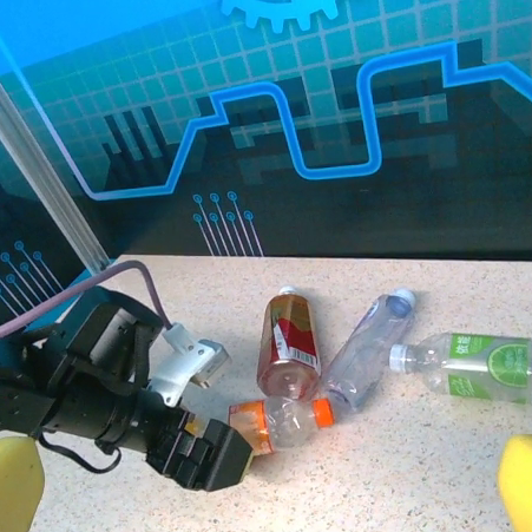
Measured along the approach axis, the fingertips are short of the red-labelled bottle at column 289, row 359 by 36 centimeters.
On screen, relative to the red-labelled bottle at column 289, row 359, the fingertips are lower.
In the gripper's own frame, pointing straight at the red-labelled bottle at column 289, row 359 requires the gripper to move down.
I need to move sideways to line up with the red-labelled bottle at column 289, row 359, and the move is 3 centimeters to the right.
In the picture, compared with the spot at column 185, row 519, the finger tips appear higher.
